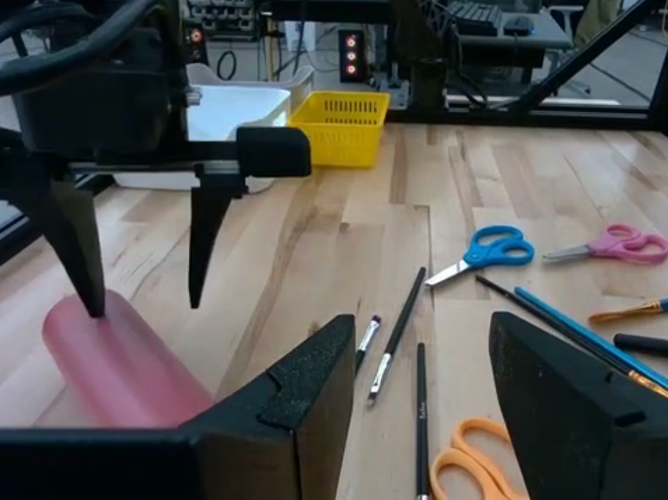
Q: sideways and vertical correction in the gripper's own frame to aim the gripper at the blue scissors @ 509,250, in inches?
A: 4 inches right, then 3 inches down
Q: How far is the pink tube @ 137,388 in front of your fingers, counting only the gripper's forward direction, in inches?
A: 4 inches
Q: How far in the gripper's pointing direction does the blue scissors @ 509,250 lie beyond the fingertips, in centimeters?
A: 29 centimeters
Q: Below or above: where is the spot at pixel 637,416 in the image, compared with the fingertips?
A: Below
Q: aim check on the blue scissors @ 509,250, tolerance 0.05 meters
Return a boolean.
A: False
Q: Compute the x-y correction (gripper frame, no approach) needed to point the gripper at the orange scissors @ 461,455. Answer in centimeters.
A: 3 centimeters right, then 12 centimeters down
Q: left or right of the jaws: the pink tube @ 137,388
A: Left
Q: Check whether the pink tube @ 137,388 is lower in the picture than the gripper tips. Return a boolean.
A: True
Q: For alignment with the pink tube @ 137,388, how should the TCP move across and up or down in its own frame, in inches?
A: 5 inches left, then 3 inches down
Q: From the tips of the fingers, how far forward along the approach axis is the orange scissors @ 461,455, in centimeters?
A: 9 centimeters
